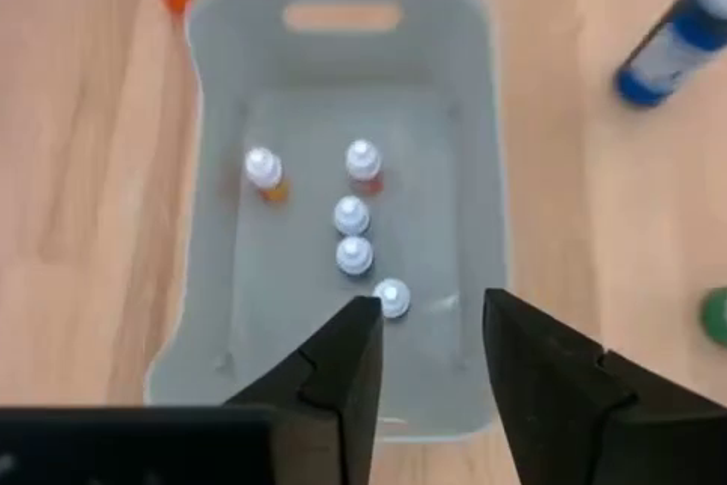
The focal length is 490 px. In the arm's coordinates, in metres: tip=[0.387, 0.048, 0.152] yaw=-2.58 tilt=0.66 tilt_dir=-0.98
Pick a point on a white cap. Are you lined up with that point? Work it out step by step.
White cap: at (392, 291)
Spot straight below the gripper: (413, 343)
Offset right in the picture ~ -0.011 m
Offset up in the picture ~ 0.025 m
Picture right, in the arm's axes = (cos(yaw), sin(yaw)) = (cos(-2.58), sin(-2.58)) = (-0.846, -0.533)
Picture up, in the arm's axes = (-sin(yaw), cos(yaw)) = (0.533, -0.846)
Move = offset right * picture right + offset up * picture up = -0.011 * (-0.846, -0.533) + 0.025 * (0.533, -0.846) = (0.023, -0.015) m
New position = tip + move = (0.387, 0.048) + (0.023, -0.015) = (0.410, 0.033) m
Distance to move = sqrt(0.023**2 + (-0.015)**2) = 0.027 m
Lined up (within 0.02 m)? 0.027 >= 0.02, so no
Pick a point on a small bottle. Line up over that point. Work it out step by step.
Small bottle: at (261, 163)
Spot straight below the gripper: (413, 343)
Offset right in the picture ~ -0.076 m
Offset up in the picture ~ 0.086 m
Picture right, in the arm's axes = (cos(yaw), sin(yaw)) = (cos(-2.58), sin(-2.58)) = (-0.846, -0.533)
Picture up, in the arm's axes = (-sin(yaw), cos(yaw)) = (0.533, -0.846)
Move = offset right * picture right + offset up * picture up = -0.076 * (-0.846, -0.533) + 0.086 * (0.533, -0.846) = (0.110, -0.032) m
New position = tip + move = (0.387, 0.048) + (0.110, -0.032) = (0.497, 0.016) m
Distance to move = sqrt(0.110**2 + (-0.032)**2) = 0.115 m
Lined up before moving (within 0.02 m)? 0.115 >= 0.02, so no
